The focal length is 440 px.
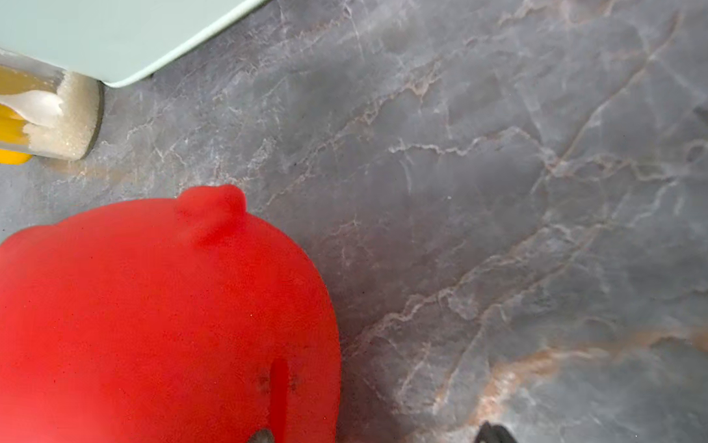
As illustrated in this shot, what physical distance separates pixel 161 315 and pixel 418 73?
0.107 m

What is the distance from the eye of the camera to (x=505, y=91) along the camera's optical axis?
0.130 m

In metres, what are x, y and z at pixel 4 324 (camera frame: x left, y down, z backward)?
(0.077, 0.021, -0.102)

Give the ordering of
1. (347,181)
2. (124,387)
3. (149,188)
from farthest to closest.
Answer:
(149,188), (347,181), (124,387)

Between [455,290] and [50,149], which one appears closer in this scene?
[455,290]

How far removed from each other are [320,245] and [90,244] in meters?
0.082

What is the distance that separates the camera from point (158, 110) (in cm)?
27.1

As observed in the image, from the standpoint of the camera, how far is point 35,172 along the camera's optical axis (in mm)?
408

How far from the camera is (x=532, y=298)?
0.397 feet

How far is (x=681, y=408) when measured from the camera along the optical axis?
0.098 m

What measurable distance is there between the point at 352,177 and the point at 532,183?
6.8 cm

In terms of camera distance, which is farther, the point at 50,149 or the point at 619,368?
the point at 50,149

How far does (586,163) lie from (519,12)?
0.161ft

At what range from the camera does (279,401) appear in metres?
0.111

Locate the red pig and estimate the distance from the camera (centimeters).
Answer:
(123, 386), 9.4 centimeters

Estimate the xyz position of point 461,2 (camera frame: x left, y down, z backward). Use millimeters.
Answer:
(-37, -69, -142)

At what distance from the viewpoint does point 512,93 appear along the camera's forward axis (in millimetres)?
129

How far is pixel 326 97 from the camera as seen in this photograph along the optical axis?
0.180 meters
